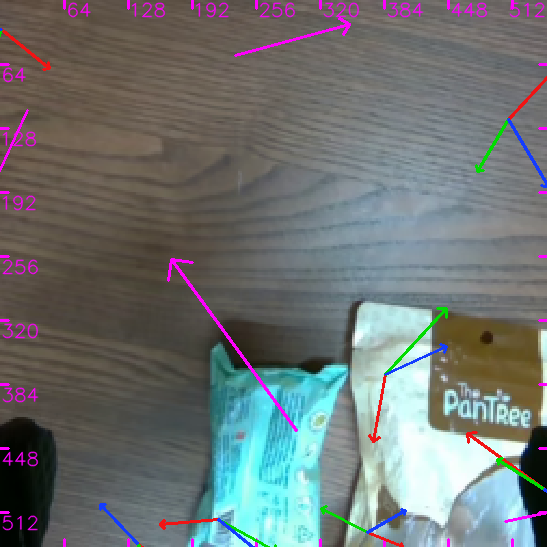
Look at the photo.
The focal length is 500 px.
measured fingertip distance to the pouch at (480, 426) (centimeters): 21.2
